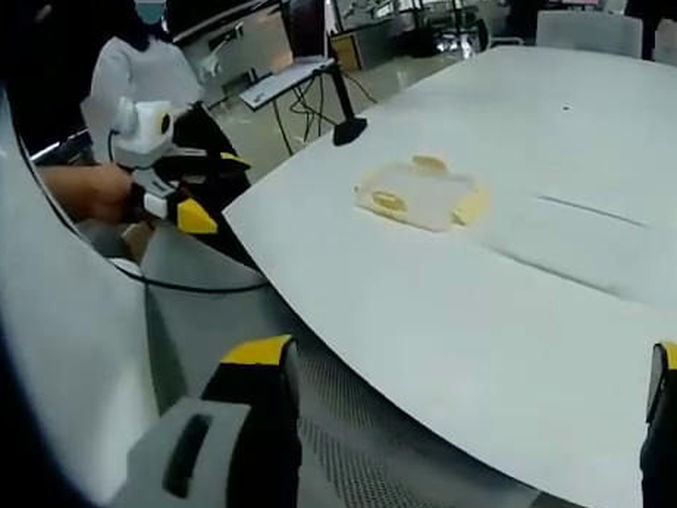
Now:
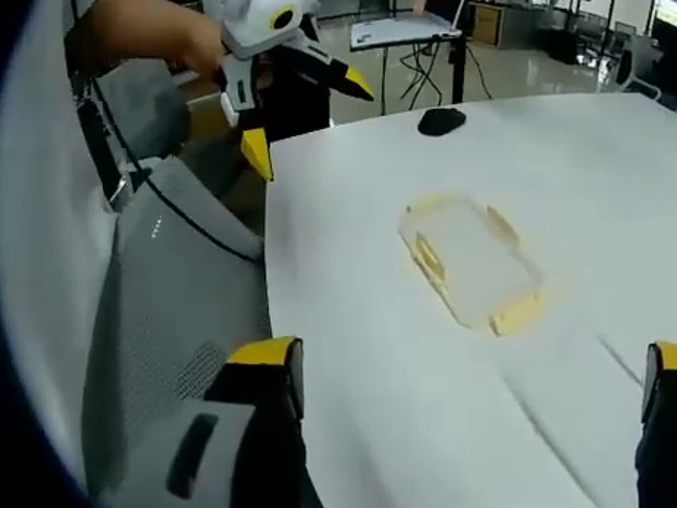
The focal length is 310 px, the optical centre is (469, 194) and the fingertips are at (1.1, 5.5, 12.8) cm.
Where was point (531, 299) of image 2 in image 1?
[474, 193]
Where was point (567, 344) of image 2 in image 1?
[516, 207]
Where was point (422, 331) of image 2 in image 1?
[408, 248]
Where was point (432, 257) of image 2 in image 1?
[390, 199]
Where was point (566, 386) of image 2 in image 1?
[532, 231]
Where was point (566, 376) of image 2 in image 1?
[528, 225]
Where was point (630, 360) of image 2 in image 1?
[572, 199]
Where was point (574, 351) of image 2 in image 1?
[525, 209]
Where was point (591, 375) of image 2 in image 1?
[546, 218]
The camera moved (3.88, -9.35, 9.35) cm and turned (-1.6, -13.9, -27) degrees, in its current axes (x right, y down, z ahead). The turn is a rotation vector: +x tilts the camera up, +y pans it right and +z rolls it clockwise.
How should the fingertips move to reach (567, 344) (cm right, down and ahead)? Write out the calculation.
Same point in image 1: (516, 207)
Lens distortion: too large to triangulate
Estimated depth ≈ 26.4 cm
Right of the camera ≈ 9.5 cm
Down from the camera ≈ 14.5 cm
From the fingertips = (right, down, depth) - fingertips = (9.5, 14.5, 26.4) - (1.1, 5.5, 12.8) = (8.4, 9.0, 13.6) cm
If I closed now, would that point be between the fingertips? no
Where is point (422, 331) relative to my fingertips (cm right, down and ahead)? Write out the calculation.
Same point in image 1: (408, 248)
Lens distortion: too large to triangulate
Estimated depth ≈ 26.8 cm
Right of the camera ≈ -4.4 cm
Down from the camera ≈ 12.8 cm
From the fingertips = (right, down, depth) - fingertips = (-4.4, 12.8, 26.8) - (1.1, 5.5, 12.8) = (-5.5, 7.3, 14.0) cm
If I closed now, would that point be between the fingertips? no
